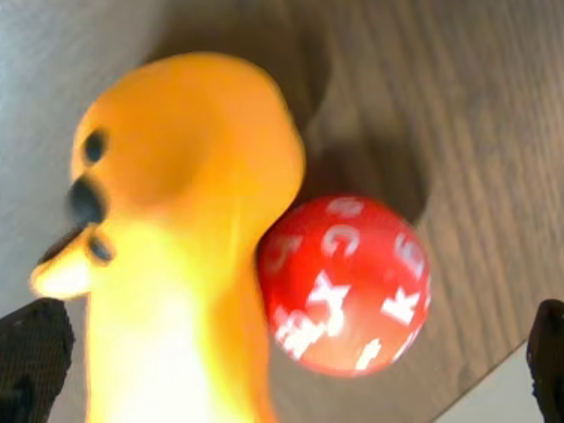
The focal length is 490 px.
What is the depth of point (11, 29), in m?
0.154
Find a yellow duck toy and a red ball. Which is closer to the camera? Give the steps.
Yellow duck toy: at (190, 151), depth ≈ 12.6 cm
Red ball: at (342, 260), depth ≈ 15.9 cm
Comparison: 12.6 < 15.9
Answer: yellow duck toy
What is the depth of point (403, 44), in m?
0.199
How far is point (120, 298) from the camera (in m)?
0.135
